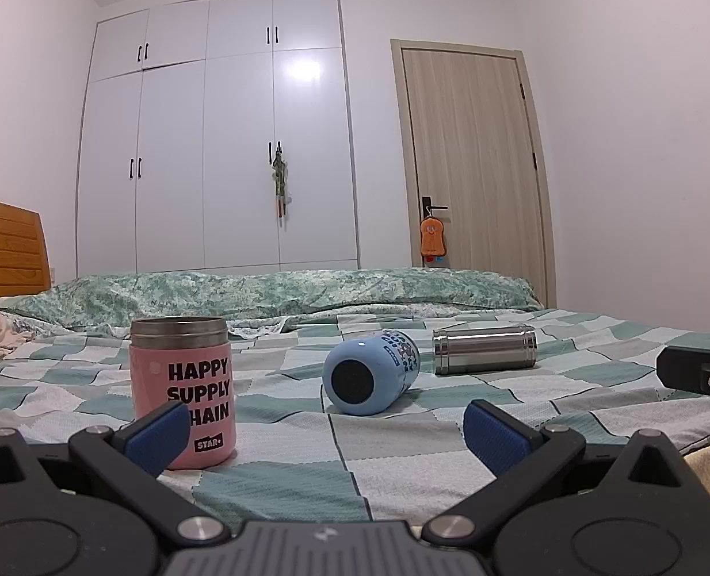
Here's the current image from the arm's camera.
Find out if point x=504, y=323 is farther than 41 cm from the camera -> yes
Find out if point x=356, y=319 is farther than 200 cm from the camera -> no
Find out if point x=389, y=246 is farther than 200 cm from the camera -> yes
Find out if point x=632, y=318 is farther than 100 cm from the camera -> yes
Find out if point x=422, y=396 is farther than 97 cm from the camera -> no
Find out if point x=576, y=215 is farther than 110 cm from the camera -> yes
